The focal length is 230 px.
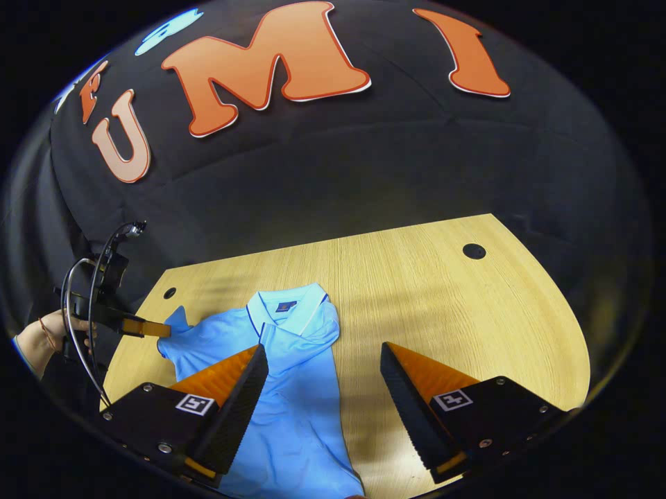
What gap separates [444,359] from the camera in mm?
246

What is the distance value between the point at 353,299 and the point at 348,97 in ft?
1.350

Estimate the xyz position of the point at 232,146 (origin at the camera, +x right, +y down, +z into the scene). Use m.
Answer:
(-0.195, -0.236, 0.370)

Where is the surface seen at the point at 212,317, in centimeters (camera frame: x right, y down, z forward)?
(-24.8, 15.9, 39.6)

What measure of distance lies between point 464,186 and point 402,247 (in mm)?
225

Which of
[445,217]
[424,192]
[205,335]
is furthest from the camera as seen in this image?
[445,217]

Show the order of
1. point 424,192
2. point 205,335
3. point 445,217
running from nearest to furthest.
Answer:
1. point 205,335
2. point 424,192
3. point 445,217

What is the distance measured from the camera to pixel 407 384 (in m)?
0.089

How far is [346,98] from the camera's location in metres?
0.304

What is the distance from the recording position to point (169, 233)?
0.528 metres

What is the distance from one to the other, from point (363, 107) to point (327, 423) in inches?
21.61

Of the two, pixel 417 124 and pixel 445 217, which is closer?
pixel 417 124

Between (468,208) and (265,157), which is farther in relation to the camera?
(468,208)

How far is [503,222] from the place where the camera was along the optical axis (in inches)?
19.74

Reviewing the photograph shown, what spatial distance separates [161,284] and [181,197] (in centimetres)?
39.3

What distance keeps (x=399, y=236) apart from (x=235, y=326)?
1.393 feet

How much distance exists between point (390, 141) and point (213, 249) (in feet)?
1.831

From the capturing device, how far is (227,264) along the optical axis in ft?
1.967

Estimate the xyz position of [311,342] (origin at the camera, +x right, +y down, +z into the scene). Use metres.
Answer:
(-0.031, 0.158, 0.308)

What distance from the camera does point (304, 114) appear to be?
32.9cm

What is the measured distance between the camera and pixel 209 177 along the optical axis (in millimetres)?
418

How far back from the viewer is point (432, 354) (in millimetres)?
258

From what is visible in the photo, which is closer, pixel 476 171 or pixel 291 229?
pixel 476 171
